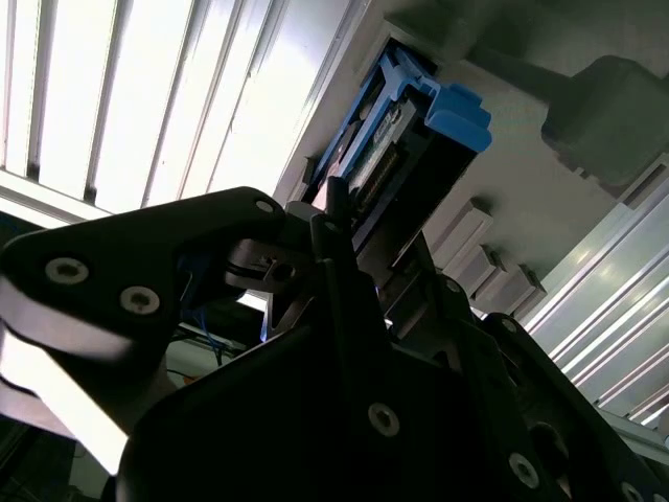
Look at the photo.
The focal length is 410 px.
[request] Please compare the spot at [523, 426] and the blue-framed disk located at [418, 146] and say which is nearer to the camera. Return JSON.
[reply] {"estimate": "spot at [523, 426]"}
